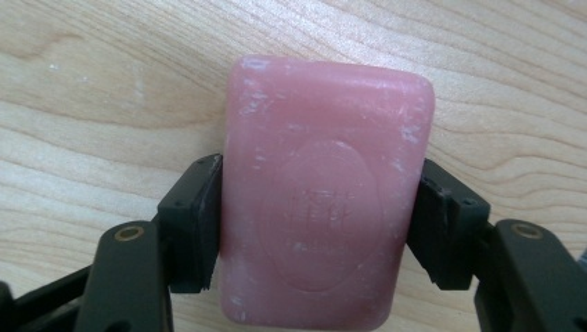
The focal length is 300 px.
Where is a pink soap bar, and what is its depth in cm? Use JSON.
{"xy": [326, 192], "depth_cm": 7.1}
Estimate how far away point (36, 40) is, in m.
0.089
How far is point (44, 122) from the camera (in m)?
0.095
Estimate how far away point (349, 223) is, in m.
0.073
